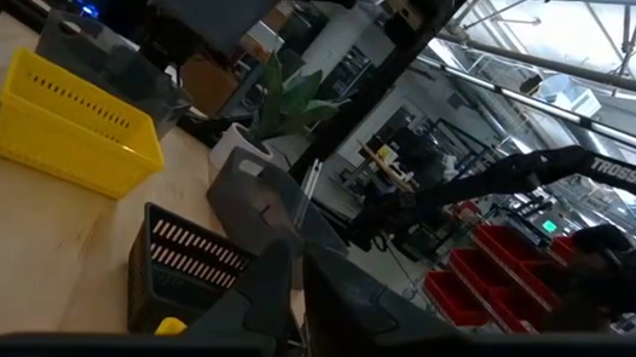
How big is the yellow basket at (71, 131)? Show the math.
True span ≈ 15.3 cm
Opposite edges: (0, 97), (163, 158)
Span in the image = sqrt((163 - 0)^2 + (158 - 97)^2) = 174 px
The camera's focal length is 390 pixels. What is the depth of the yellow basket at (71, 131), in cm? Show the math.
Depth = focal length * true span / span in the image = 390 * 15.3 / 174 = 34.3 cm
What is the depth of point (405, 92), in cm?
405.0
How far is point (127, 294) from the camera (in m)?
0.326
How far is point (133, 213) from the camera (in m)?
0.424
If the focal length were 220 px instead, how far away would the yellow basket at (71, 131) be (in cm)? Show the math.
Depth = focal length * true span / span in the image = 220 * 15.3 / 174 = 19.3 cm
